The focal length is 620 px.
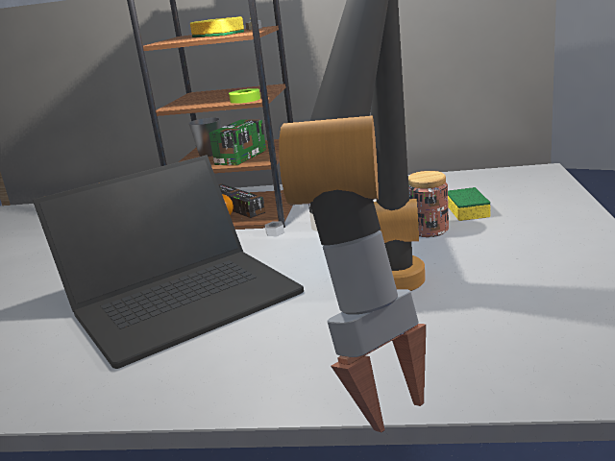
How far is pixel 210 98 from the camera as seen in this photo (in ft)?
4.778

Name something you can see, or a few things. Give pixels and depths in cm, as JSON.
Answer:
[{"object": "cup", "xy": [203, 133], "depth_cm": 148.3}, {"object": "sponge", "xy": [468, 204], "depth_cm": 132.9}, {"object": "nut", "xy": [274, 229], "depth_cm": 137.0}, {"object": "laptop", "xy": [155, 259], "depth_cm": 120.2}]

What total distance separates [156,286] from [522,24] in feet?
3.845

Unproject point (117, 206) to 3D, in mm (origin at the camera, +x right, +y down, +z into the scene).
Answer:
(-364, -45, 1191)

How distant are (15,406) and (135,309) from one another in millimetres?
263

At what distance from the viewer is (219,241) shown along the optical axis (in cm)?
126.9

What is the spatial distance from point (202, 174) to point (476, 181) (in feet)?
2.332

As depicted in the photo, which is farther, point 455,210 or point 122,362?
point 455,210

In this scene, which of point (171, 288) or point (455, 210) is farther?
point (455, 210)

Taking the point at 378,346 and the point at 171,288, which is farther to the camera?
the point at 171,288

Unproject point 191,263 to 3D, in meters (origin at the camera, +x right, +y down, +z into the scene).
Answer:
(-0.230, 0.066, 1.233)

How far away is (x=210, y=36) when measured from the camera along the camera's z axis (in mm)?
1364

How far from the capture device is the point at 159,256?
1.207 metres

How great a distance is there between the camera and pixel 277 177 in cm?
137.5

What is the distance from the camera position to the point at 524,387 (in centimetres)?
79.3

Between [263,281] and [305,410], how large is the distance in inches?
14.79

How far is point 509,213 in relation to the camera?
134.7 cm

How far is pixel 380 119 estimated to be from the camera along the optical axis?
1.011m
